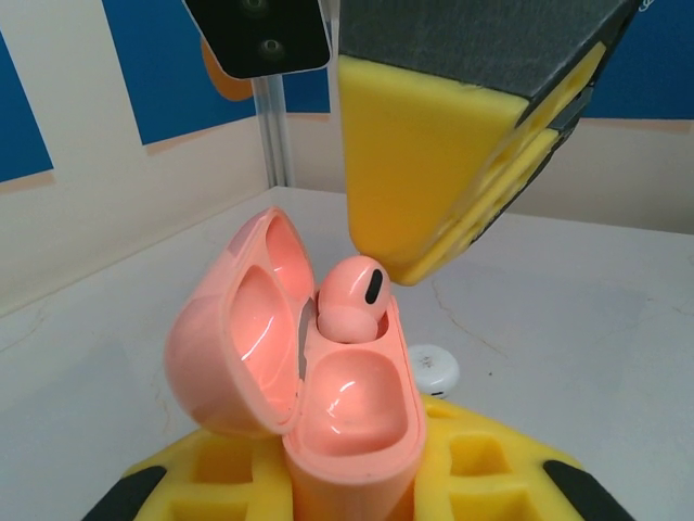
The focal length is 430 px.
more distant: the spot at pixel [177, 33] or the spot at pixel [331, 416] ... The spot at pixel [177, 33]
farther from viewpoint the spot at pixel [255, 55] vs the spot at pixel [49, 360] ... The spot at pixel [49, 360]
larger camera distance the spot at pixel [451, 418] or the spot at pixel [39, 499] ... The spot at pixel [39, 499]
